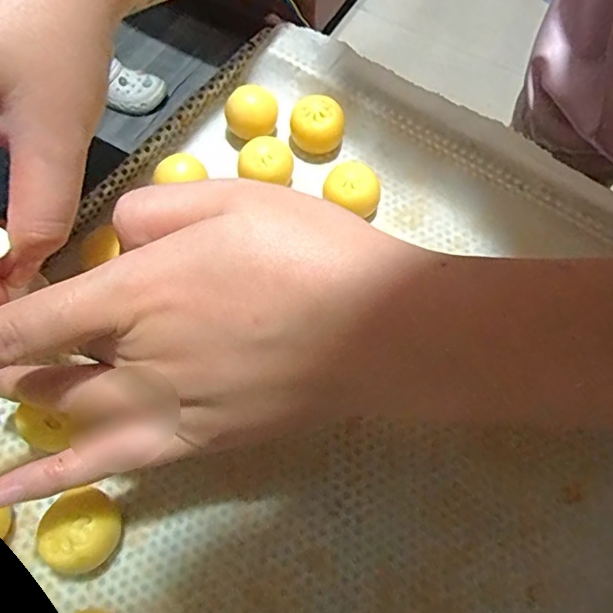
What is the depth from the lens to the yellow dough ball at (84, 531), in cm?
19.2
